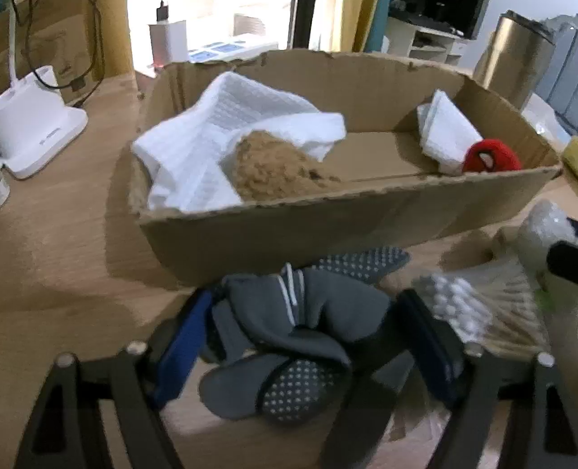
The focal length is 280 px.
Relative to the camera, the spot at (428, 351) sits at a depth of 7.8 cm.
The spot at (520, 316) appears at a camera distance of 9.6 cm.
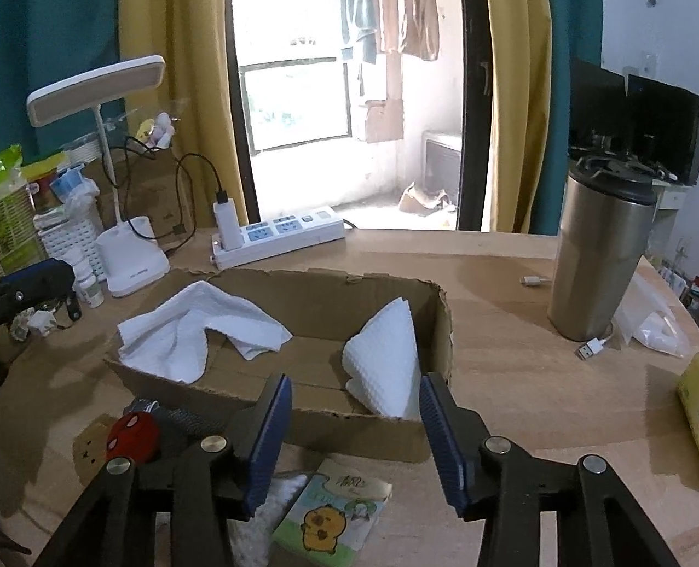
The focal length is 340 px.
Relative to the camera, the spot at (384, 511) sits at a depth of 17.6 cm.
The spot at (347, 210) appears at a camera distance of 250.2 cm.
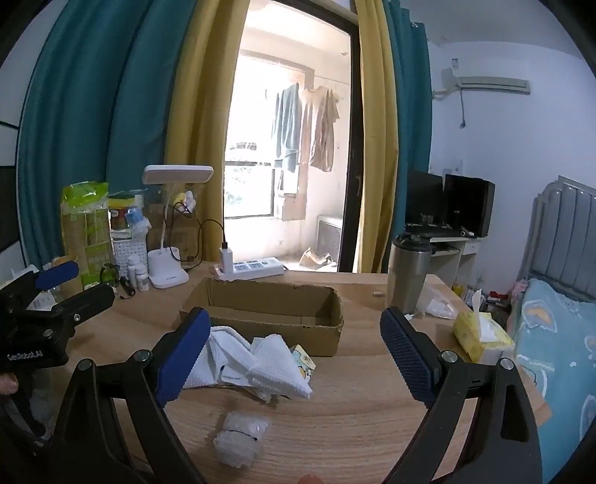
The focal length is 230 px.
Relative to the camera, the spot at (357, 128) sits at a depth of 122.4 cm.
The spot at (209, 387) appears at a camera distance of 25.5 cm.
